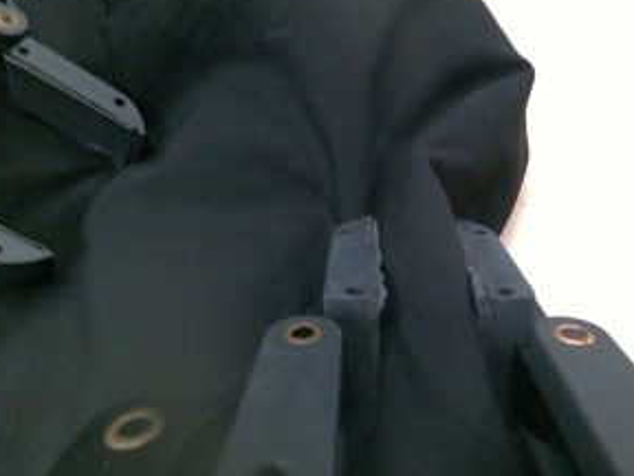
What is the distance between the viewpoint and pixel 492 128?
0.420 ft

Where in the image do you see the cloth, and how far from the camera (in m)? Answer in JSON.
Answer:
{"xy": [232, 166], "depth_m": 0.149}

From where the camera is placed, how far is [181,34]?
16.1 cm

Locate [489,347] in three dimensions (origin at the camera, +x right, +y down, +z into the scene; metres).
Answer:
(0.029, 0.018, 0.077)

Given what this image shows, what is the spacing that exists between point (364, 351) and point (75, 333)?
7.8 centimetres

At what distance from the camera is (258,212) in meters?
0.14

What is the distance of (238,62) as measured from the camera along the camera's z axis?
152 mm

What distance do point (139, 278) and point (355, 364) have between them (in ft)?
0.25

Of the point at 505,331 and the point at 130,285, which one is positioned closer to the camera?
the point at 505,331

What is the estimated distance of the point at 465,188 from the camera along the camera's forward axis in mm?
127

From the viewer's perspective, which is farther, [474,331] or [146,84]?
[146,84]

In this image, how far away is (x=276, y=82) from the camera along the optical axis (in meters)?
0.15

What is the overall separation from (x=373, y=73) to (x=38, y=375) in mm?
111

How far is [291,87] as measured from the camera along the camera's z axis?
144 mm

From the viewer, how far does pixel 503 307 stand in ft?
0.24

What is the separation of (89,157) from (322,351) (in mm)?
144

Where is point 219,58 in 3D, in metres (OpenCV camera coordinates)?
(-0.031, -0.058, 0.157)

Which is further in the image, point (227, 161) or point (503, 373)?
point (227, 161)
